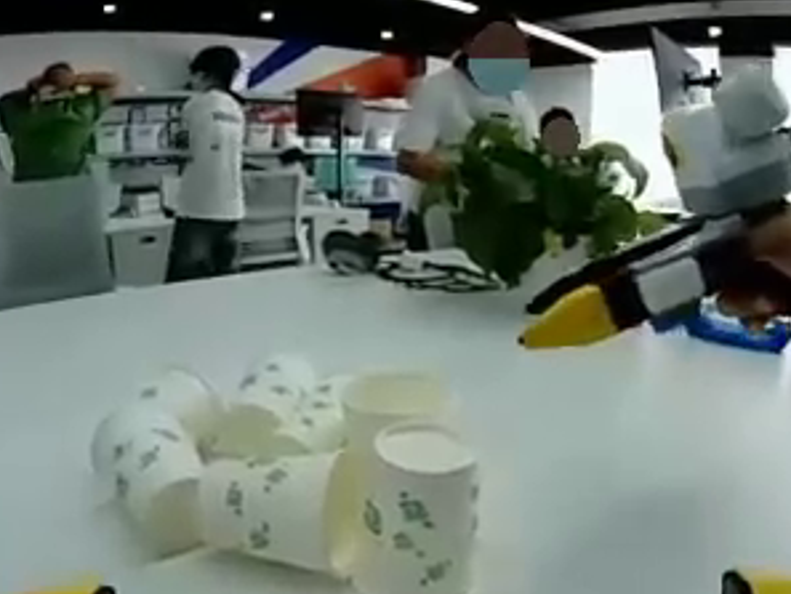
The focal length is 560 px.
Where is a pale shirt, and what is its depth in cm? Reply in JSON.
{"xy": [209, 193], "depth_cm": 232.8}
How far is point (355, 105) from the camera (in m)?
4.410
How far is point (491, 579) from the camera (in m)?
0.297
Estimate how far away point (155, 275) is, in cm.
268.7
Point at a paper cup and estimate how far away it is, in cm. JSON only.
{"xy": [411, 566], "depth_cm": 26.2}
